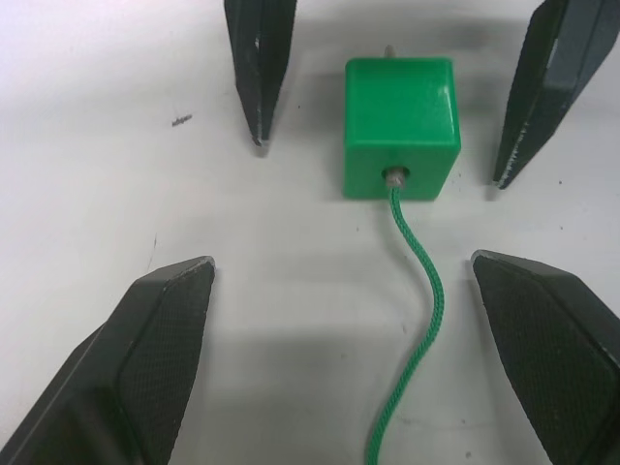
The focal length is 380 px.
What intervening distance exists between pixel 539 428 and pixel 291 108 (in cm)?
11.0

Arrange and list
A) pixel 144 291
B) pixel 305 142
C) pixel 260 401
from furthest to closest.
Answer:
pixel 305 142
pixel 260 401
pixel 144 291

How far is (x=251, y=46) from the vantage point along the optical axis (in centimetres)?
10.0

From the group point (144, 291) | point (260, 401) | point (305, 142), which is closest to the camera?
point (144, 291)

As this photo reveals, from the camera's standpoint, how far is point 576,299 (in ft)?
0.221

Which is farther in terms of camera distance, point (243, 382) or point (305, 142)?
point (305, 142)

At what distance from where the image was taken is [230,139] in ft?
0.412

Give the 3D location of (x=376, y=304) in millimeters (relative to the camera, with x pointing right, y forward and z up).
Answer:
(17, 100, -19)

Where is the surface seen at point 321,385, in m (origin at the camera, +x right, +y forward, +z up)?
(0.003, 0.093, -0.038)

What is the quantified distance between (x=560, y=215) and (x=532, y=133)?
0.028m

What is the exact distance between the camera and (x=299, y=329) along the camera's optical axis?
0.099 meters

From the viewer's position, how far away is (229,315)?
101 mm

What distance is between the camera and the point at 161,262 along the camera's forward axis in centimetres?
10.8

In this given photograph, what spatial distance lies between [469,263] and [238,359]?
0.066 m

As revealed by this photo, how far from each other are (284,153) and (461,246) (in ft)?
0.198

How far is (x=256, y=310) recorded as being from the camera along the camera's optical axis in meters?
0.101

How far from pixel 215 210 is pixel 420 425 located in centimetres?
7.9

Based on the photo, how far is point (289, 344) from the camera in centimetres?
9.8

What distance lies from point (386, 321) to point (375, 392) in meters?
0.018

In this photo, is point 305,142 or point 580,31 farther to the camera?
point 305,142

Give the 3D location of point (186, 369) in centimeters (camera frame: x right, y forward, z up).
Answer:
(-2.7, 8.2, -3.0)

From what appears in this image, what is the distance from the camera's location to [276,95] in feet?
0.375

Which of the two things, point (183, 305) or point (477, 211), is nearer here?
point (183, 305)
